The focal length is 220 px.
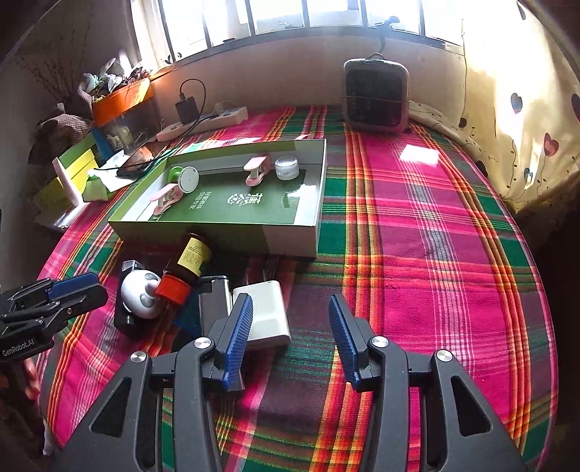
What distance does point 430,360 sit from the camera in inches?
2.56

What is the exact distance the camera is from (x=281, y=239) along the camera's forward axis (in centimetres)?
16.8

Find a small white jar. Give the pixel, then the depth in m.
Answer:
(287, 168), 0.243 m

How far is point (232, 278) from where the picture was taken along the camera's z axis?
0.577ft

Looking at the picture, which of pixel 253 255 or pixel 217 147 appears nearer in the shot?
pixel 253 255

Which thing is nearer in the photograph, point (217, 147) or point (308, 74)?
point (217, 147)

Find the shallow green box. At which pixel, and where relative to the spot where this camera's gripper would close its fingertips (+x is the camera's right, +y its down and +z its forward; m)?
(290, 236), offset (0.001, -0.042, 0.034)

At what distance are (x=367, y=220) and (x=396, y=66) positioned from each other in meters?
0.280

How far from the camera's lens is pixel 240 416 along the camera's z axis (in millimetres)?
104

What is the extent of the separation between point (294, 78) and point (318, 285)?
534mm

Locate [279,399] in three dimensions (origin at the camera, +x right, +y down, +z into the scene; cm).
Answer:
(-0.5, 9.3, 11.0)

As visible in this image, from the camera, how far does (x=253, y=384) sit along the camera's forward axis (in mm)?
118

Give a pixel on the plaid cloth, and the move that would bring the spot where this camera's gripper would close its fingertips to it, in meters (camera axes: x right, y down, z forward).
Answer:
[435, 236], offset (0.134, -0.043, 0.044)

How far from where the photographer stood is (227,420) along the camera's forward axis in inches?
4.03

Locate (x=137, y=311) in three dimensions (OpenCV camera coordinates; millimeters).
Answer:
(-117, 53, 138)

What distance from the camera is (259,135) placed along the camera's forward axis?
37.5 centimetres

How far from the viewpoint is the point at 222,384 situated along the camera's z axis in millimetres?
64

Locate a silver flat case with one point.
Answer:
(216,305)

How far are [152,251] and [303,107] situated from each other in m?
0.481

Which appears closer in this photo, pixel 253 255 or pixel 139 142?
pixel 253 255

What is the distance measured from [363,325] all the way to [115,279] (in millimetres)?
246

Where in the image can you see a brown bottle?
[191, 259]

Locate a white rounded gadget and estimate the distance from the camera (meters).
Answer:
(140, 295), 0.144 meters
